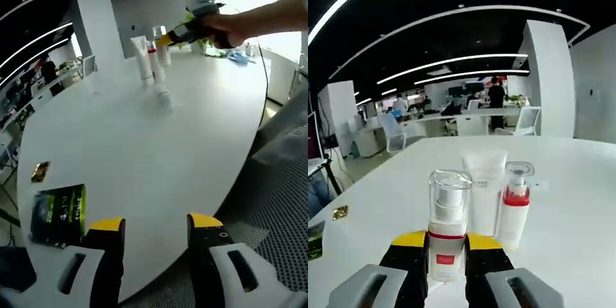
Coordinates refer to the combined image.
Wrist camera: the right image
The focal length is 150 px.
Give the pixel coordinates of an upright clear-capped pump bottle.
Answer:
(448, 224)

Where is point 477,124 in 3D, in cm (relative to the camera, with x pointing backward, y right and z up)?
(-226.5, 24.8, 45.0)

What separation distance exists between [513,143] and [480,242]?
2.496ft

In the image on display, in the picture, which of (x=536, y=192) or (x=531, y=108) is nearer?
(x=536, y=192)

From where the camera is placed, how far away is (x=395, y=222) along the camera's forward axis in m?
0.31

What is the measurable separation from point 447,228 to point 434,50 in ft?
14.85

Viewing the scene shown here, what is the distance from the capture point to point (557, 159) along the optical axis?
56.2 cm

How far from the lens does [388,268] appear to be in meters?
0.05

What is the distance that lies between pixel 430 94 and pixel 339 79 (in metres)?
3.40

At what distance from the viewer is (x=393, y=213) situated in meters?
0.34

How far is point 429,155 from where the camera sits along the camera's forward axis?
2.443ft

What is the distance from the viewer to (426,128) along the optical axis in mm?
2788

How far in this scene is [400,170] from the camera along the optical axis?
0.60 metres

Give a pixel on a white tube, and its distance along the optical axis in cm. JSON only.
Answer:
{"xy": [485, 196], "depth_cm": 19.4}

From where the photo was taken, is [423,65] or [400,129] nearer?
[400,129]

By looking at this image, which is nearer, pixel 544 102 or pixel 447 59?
pixel 544 102

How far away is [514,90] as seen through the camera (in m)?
4.95

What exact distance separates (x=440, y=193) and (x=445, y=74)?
19.058 ft

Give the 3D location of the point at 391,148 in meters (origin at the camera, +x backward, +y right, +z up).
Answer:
(-1.871, -0.969, 0.085)
